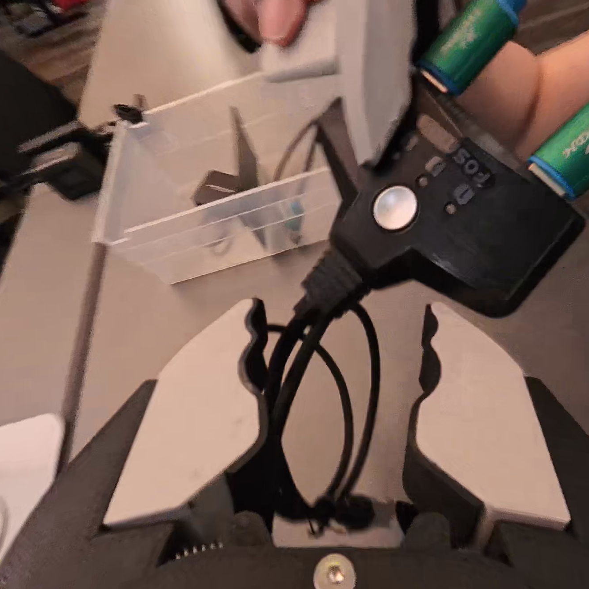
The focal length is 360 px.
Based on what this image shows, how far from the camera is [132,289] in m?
0.501

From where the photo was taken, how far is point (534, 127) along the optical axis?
0.331 metres

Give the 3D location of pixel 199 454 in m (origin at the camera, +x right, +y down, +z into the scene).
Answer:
(-0.018, 0.032, 0.071)

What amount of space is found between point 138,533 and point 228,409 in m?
0.028

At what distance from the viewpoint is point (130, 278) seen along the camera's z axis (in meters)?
0.515

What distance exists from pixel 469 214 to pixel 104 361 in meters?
0.448

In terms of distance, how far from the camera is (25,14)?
4.091m

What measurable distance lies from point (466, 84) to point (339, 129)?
0.045 m

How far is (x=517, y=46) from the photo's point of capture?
0.315 meters

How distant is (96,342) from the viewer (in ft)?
1.543

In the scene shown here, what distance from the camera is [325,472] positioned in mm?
294

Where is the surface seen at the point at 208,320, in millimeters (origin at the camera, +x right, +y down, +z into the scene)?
(-95, 34, 431)

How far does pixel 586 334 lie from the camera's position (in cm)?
27.8

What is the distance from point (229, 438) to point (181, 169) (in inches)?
21.56

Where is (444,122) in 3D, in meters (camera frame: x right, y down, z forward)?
(0.049, -0.054, 0.115)

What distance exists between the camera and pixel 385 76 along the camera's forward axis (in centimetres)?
11.2

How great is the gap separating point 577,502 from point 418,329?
292mm
